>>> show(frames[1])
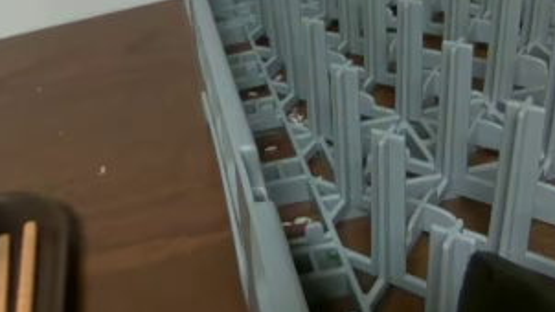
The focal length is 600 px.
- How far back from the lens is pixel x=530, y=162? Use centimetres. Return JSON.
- {"result_cm": 25.5}
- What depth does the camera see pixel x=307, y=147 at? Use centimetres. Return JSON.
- {"result_cm": 36.6}
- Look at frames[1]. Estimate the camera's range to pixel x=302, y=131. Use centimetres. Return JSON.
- {"result_cm": 37.9}
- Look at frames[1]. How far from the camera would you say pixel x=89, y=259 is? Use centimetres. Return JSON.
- {"result_cm": 32.6}
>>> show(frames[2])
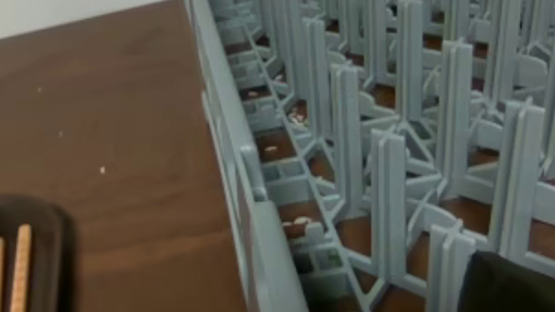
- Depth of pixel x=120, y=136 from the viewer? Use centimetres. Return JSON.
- {"result_cm": 41.5}
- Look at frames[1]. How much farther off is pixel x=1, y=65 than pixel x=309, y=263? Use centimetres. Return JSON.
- {"result_cm": 22.6}
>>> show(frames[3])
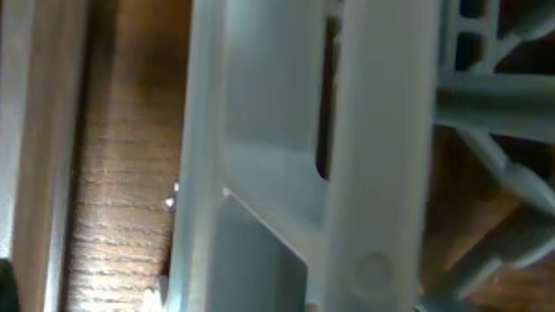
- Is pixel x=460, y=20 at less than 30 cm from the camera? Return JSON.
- {"result": true}
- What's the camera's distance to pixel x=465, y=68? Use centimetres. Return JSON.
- {"result_cm": 14.9}
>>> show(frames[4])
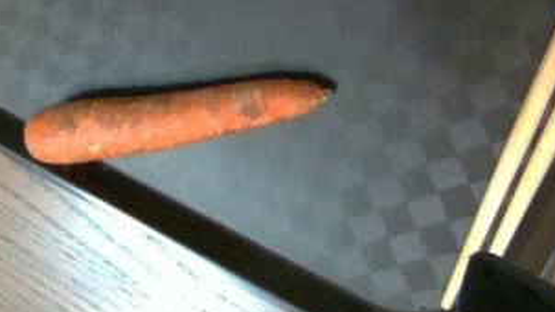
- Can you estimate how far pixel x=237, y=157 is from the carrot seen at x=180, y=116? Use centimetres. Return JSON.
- {"result_cm": 3.6}
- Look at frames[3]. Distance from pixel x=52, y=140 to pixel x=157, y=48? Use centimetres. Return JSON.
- {"result_cm": 3.5}
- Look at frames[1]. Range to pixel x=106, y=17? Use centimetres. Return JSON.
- {"result_cm": 57.8}
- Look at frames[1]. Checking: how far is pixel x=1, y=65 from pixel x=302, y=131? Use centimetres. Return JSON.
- {"result_cm": 31.7}
